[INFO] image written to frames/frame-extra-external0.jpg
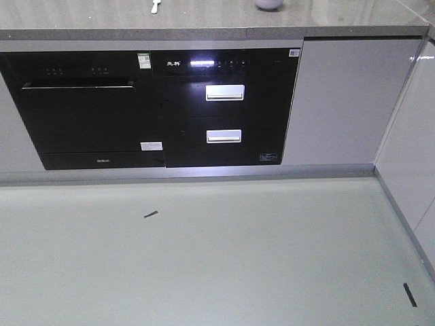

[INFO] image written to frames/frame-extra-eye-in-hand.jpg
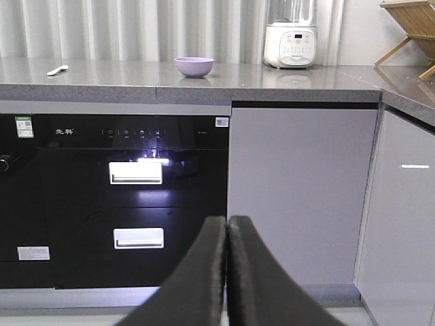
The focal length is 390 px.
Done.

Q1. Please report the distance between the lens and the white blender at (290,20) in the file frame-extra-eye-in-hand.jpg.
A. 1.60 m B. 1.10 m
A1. A

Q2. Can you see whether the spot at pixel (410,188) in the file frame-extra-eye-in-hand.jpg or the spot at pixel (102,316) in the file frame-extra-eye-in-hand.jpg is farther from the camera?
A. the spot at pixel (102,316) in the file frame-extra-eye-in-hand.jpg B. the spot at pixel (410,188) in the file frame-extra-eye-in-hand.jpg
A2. A

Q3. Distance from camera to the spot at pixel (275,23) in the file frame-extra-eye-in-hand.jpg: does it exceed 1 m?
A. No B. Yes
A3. B

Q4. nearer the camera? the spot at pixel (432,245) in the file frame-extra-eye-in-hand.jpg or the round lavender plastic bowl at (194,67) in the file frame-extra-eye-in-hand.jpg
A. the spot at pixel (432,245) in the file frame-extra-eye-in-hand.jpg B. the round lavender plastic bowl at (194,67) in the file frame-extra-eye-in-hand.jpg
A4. A

